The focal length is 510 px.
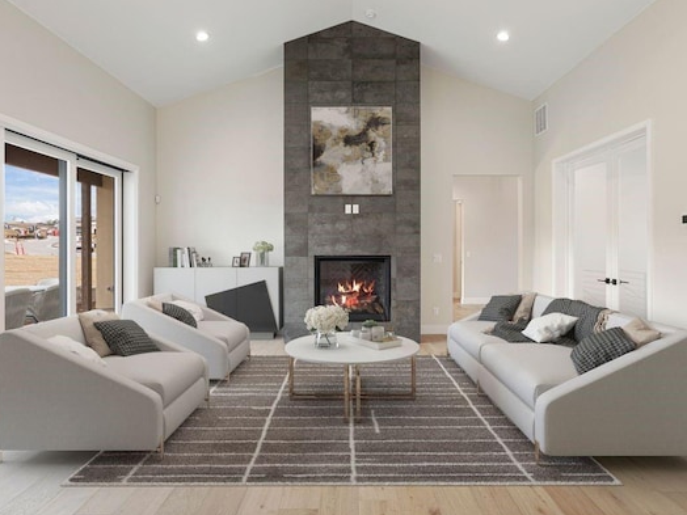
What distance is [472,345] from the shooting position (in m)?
4.43

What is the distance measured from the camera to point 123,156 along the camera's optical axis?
20.1 ft

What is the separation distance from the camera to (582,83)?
5481 mm

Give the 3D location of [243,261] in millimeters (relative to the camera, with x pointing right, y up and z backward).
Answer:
(-1343, -52, -6897)

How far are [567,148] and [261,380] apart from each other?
14.1 ft

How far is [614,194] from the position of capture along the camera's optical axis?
510cm

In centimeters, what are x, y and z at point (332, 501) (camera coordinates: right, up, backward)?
(-5, -117, -247)

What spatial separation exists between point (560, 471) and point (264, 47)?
18.4 feet

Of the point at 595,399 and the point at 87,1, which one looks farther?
the point at 87,1

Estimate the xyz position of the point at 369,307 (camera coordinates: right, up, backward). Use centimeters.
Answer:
(33, -65, -667)

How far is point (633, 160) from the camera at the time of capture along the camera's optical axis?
4.73m

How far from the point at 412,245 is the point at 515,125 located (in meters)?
2.33

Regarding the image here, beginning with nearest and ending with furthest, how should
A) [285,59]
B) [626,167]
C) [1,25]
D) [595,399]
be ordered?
[595,399]
[1,25]
[626,167]
[285,59]

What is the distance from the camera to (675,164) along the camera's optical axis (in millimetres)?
3943

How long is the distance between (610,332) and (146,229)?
18.7 ft

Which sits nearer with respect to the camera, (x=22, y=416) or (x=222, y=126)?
(x=22, y=416)

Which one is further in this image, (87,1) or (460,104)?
(460,104)

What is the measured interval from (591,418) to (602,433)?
3.9 inches

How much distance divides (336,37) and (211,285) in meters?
3.52

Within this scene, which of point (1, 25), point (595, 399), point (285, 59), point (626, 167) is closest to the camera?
point (595, 399)

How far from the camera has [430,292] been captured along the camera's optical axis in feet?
22.9

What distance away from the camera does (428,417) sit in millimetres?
3629

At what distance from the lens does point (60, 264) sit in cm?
511
